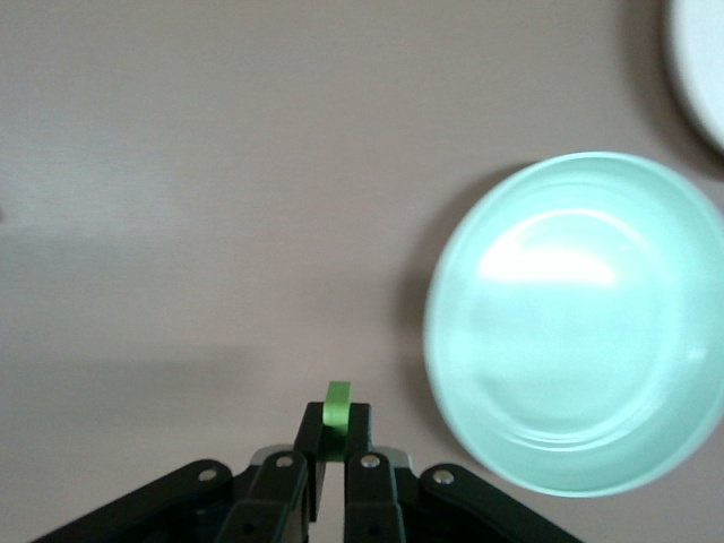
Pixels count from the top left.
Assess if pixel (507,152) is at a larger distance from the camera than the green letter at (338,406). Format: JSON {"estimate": true}
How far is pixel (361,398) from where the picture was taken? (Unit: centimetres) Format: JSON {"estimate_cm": 25.5}
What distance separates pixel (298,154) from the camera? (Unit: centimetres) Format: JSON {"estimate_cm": 24.2}
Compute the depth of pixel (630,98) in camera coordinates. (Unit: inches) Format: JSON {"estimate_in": 10.6}
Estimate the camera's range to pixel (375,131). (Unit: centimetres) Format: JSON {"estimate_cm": 24.8}
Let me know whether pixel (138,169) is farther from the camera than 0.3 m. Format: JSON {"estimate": false}
